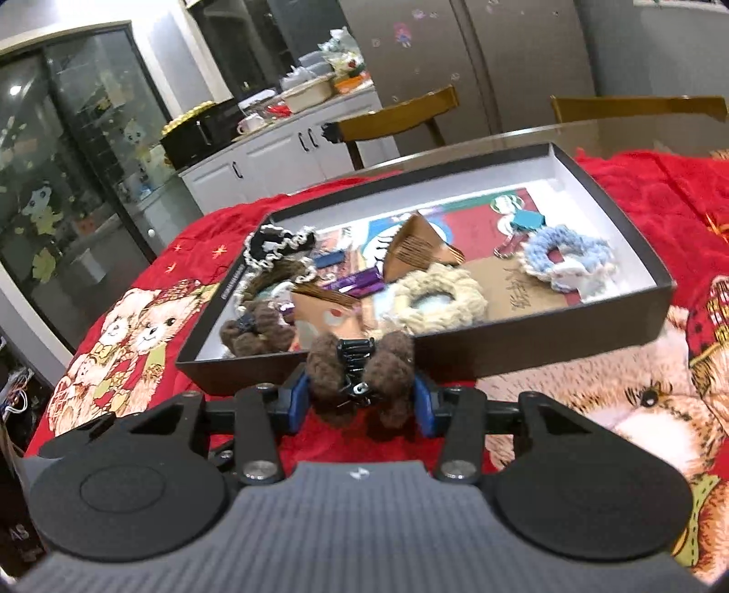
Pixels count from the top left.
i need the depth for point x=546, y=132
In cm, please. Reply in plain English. In camera coordinates, point x=546, y=132 has a depth of 43.6 centimetres.
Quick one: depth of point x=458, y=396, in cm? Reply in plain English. Point x=458, y=396 lies at roughly 9.4 centimetres from the camera.
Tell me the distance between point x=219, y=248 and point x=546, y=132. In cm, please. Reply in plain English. The actual distance between point x=219, y=248 and point x=546, y=132 is close to 54.4 centimetres.
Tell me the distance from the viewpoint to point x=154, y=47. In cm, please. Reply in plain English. The distance between the lens and point x=154, y=47 is 163.1 centimetres.
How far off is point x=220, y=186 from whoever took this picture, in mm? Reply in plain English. The z-distance from the camera to point x=220, y=186 is 1932 millimetres.
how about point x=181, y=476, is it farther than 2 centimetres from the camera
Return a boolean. true
